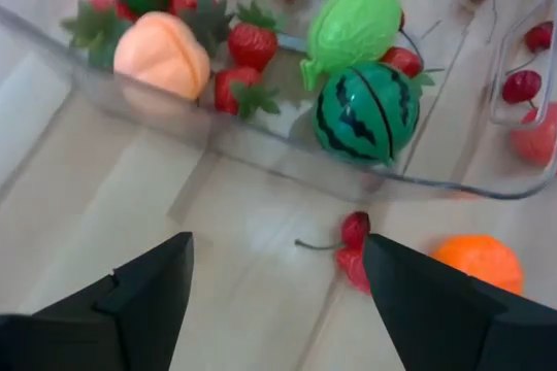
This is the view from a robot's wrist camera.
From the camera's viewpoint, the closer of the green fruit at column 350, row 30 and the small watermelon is the small watermelon.
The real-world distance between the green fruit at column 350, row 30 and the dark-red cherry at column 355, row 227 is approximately 12.3 cm.
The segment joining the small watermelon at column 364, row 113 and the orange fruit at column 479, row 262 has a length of 11.9 cm.
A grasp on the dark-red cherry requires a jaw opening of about 1.9 cm.
